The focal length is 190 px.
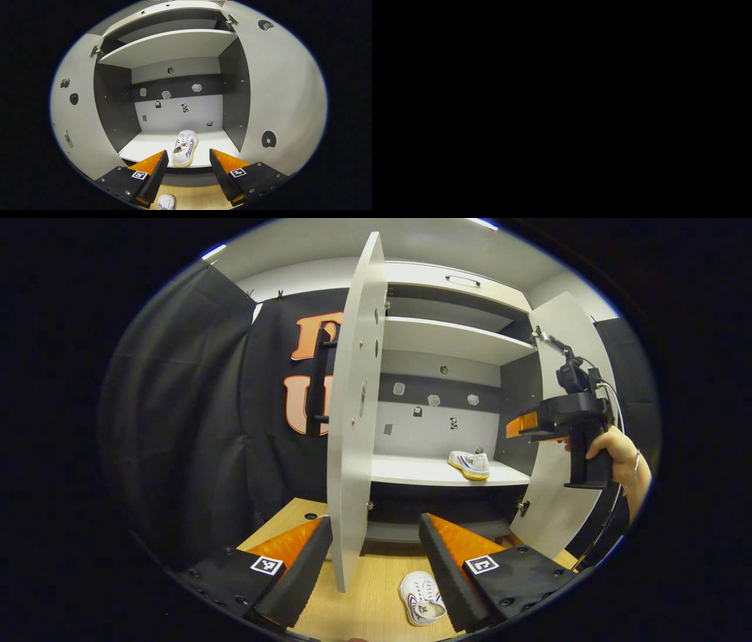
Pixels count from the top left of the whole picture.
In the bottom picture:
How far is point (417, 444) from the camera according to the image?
65.0 centimetres

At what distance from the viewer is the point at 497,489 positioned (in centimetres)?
57.5

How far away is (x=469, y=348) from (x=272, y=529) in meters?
0.991

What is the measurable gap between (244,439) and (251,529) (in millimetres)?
554

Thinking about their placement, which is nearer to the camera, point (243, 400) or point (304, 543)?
point (304, 543)

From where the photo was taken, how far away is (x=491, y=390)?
1.993 ft

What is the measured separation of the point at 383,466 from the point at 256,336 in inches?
41.41

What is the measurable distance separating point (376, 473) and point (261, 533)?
0.501 meters

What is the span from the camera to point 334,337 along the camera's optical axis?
749mm

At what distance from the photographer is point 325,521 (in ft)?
0.451

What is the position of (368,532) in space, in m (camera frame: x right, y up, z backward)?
(-0.024, -0.320, -0.460)

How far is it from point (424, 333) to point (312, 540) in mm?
578

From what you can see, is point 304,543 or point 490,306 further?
point 490,306

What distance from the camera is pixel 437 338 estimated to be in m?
0.483

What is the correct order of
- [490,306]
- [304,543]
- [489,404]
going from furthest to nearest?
[489,404] > [490,306] > [304,543]

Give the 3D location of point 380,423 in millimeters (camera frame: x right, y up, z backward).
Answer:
(11, 33, -650)

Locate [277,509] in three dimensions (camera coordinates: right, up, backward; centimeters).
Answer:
(-50.9, -44.5, -79.8)

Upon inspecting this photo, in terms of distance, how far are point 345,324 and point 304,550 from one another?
215 mm

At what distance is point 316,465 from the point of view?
796 mm

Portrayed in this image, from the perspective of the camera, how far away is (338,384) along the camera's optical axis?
6.30 inches

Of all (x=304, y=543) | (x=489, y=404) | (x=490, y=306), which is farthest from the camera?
(x=489, y=404)

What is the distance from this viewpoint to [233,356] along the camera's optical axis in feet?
2.306

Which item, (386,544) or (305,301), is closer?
(386,544)
